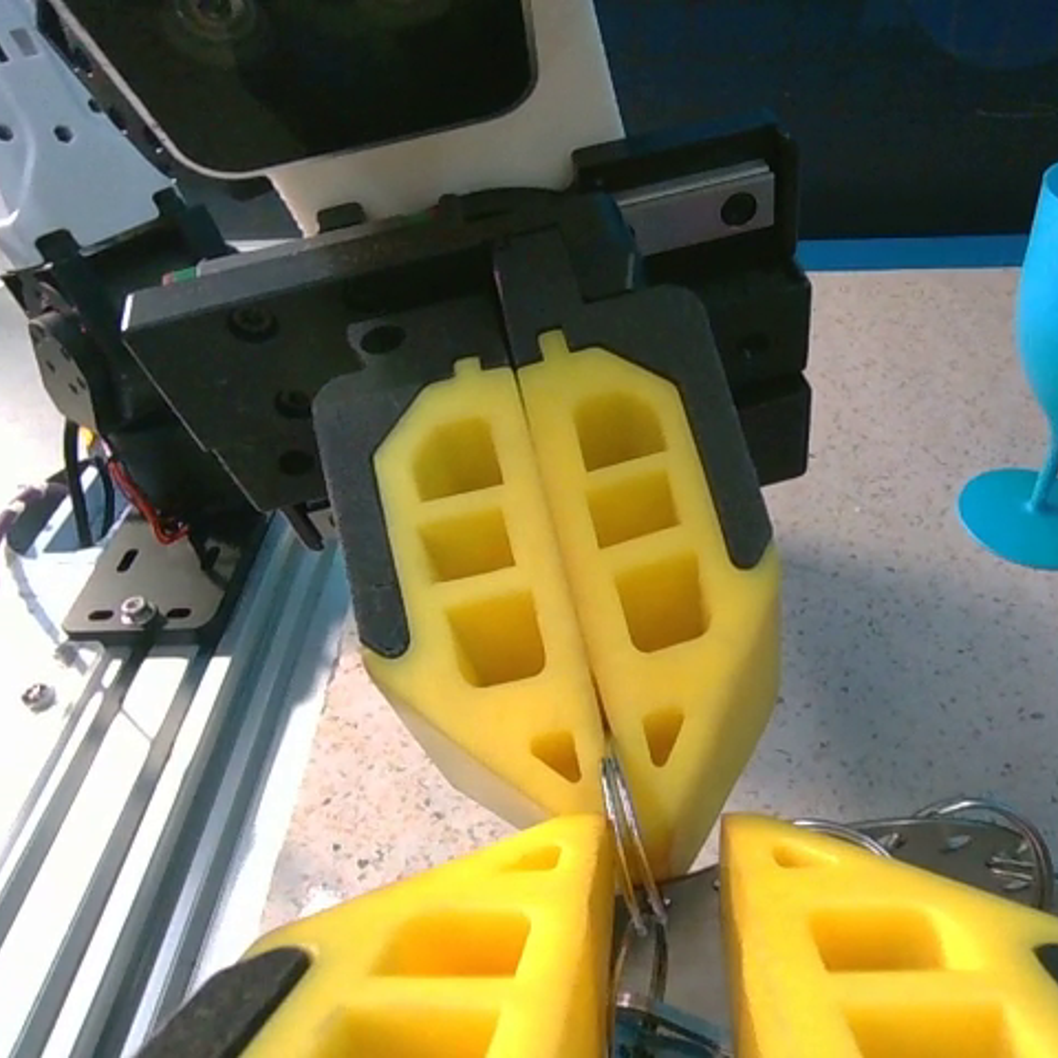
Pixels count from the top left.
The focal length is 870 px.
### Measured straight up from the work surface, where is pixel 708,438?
approx. 23.1 centimeters

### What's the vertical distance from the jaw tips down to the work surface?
approx. 20.7 centimeters

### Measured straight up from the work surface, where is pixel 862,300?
approx. 0.0 centimeters

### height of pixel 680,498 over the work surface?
approx. 22.7 centimeters

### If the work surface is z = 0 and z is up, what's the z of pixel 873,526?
approx. 0.0 centimeters

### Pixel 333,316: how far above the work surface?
approx. 23.5 centimeters

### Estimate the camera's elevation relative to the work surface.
approx. 29.6 centimeters

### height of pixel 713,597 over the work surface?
approx. 22.1 centimeters

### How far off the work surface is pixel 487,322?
approx. 23.5 centimeters

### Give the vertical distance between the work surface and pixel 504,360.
approx. 23.4 centimeters

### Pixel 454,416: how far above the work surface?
approx. 23.2 centimeters

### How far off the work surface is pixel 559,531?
approx. 22.5 centimeters

